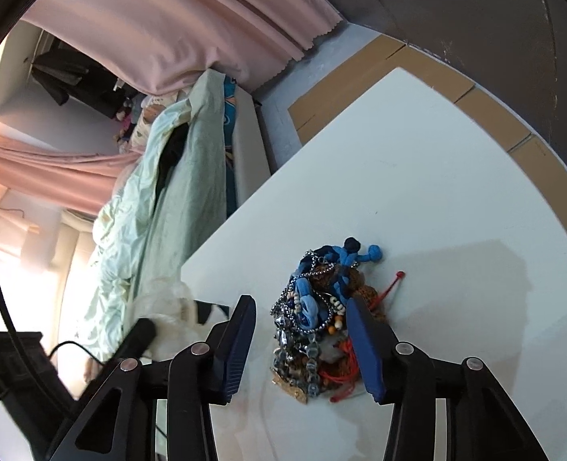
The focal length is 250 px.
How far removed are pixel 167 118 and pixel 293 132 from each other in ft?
1.949

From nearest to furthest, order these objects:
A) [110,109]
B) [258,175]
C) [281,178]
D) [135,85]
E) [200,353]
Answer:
[200,353], [281,178], [258,175], [135,85], [110,109]

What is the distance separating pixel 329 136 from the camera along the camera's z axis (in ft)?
0.774

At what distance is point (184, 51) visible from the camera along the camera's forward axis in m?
1.094

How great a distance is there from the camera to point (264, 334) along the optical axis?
21.9 centimetres

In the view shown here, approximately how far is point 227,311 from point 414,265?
210 mm

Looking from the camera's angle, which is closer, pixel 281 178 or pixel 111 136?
pixel 281 178

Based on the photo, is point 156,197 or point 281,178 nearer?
point 281,178

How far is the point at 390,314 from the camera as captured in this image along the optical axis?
142 millimetres

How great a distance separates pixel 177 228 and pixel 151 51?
127.7 cm

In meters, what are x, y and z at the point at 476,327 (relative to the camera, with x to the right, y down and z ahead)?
(0.106, 0.053, 0.098)

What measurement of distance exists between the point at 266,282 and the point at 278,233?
5.0cm

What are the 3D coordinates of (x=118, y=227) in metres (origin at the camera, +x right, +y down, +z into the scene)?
(-0.906, -0.025, 1.142)

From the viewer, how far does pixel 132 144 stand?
1.620 meters

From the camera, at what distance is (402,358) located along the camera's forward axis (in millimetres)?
65

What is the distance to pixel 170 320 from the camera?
0.165 meters

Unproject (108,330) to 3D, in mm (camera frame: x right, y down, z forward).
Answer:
(-743, 409, 785)

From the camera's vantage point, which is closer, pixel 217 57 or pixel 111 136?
pixel 217 57

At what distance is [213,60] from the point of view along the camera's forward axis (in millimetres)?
1204

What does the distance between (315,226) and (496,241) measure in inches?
5.79

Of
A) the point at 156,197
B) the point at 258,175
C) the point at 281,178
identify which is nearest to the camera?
the point at 281,178

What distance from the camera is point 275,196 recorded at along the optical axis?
272 millimetres
